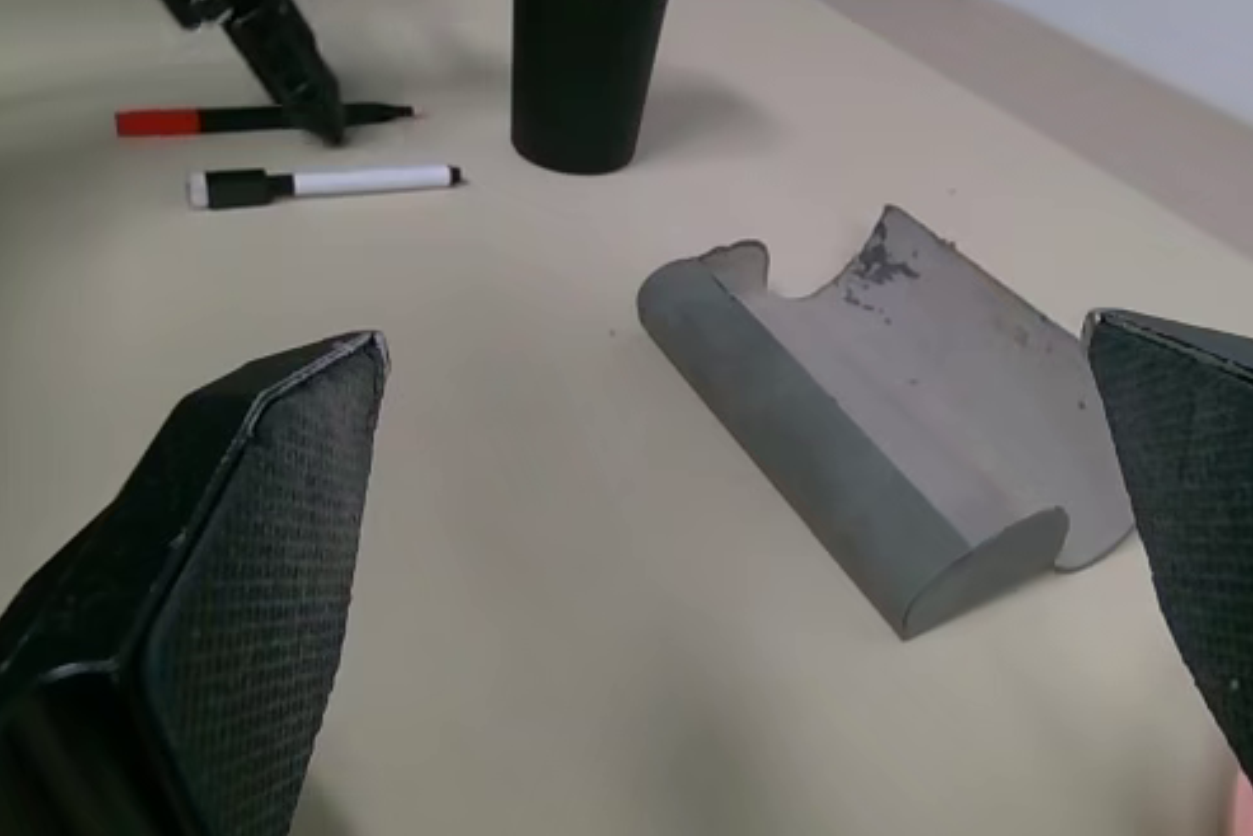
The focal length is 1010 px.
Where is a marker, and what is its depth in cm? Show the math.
Pixel: (245, 186)
Endpoints: (188, 192), (460, 177)
Apparent size = √((460 - 188)² + (192 - 177)²) = 272 px
True size ≈ 11.0 cm
Distance = focal length · true size / apparent size = 1010 · 11.0 / 272 = 40.8 cm
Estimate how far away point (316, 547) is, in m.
0.081
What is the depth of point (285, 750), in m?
0.073
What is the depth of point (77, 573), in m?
0.060
